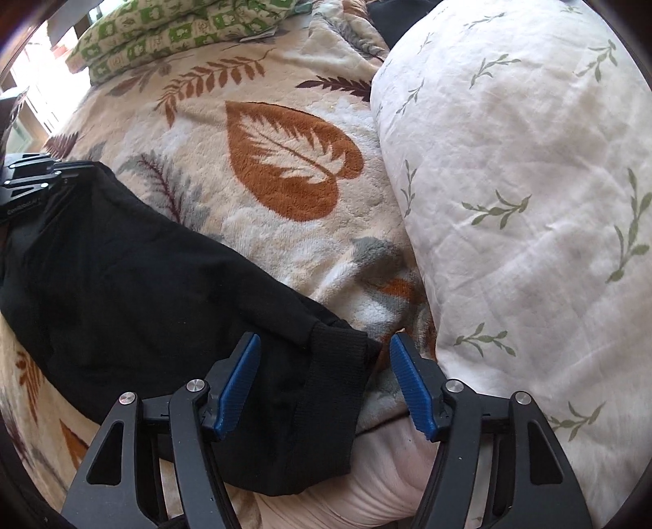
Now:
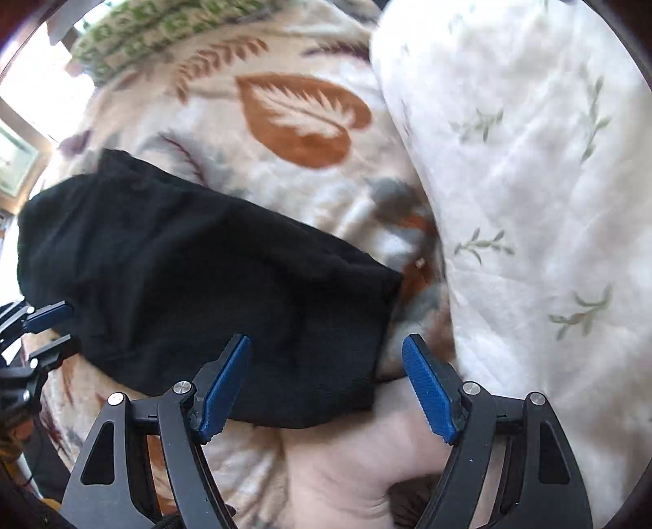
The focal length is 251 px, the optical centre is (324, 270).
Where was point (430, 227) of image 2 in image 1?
[415, 292]
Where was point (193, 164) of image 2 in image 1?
[169, 197]
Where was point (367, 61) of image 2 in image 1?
[366, 101]
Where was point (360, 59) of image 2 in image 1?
[360, 98]
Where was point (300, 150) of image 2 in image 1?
[283, 197]
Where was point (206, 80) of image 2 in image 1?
[196, 101]
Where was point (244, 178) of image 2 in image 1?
[219, 223]
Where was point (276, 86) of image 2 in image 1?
[266, 117]
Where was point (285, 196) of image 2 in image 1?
[262, 249]
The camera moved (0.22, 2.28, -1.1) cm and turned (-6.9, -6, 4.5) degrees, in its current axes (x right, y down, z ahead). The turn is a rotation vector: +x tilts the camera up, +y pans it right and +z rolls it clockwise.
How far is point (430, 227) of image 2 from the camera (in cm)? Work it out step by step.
Same point in image 1: (415, 292)
Lens distortion: too large to triangulate
Estimated depth ≈ 16.6 cm
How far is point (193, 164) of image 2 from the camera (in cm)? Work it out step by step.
Same point in image 1: (169, 197)
Lens distortion: too large to triangulate
Estimated depth ≈ 18.4 cm
